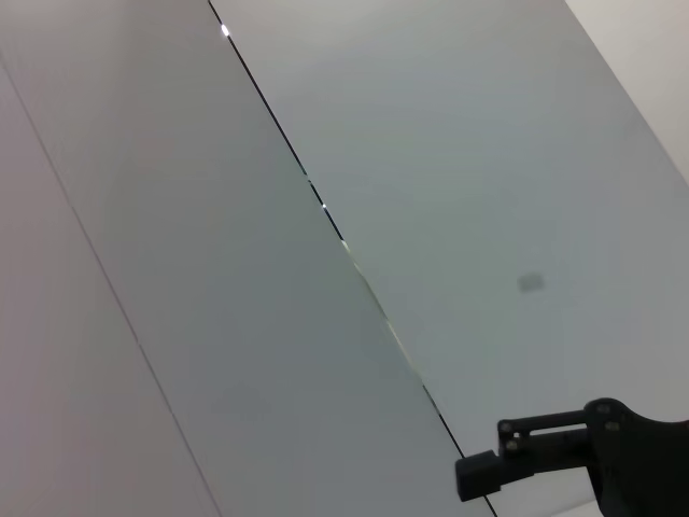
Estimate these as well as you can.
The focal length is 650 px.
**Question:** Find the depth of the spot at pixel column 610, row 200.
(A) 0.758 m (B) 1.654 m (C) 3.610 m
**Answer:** A

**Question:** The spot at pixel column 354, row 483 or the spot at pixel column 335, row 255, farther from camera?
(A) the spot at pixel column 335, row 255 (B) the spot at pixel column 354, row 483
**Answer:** A

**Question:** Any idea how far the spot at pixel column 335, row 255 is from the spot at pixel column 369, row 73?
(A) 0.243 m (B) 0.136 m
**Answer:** A

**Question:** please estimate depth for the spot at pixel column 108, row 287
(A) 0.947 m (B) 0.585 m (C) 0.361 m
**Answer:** B

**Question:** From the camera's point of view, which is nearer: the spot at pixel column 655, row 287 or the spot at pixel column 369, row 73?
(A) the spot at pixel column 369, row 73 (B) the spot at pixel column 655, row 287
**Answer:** B

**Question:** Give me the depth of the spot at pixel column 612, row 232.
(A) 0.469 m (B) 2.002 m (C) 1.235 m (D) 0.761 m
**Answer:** D

